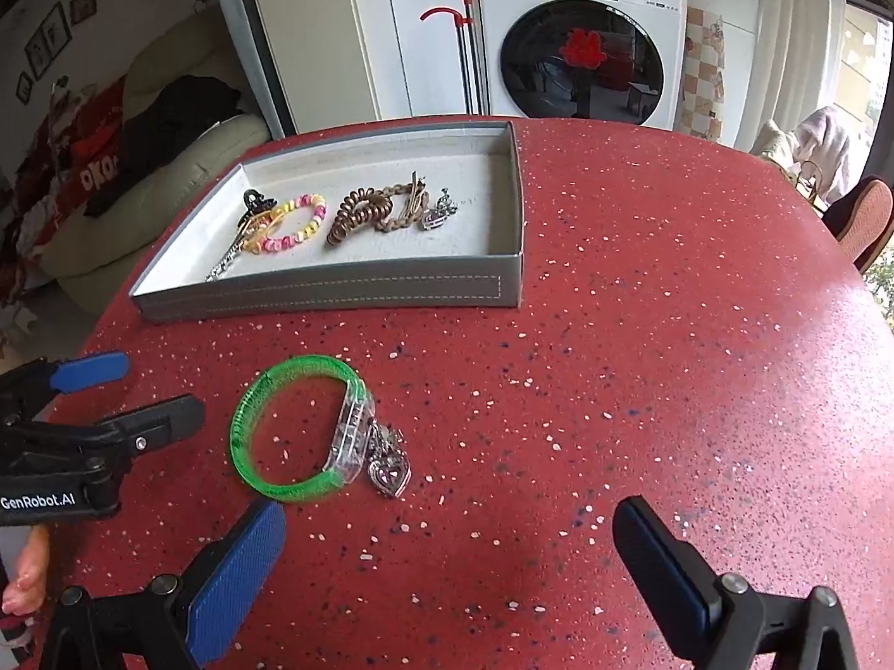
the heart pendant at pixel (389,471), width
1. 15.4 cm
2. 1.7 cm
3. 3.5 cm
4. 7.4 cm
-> 2.
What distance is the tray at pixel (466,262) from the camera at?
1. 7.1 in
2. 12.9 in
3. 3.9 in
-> 1.
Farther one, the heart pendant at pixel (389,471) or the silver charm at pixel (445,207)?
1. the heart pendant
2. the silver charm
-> 2.
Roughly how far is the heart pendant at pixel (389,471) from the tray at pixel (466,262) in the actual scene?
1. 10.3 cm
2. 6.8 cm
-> 1.
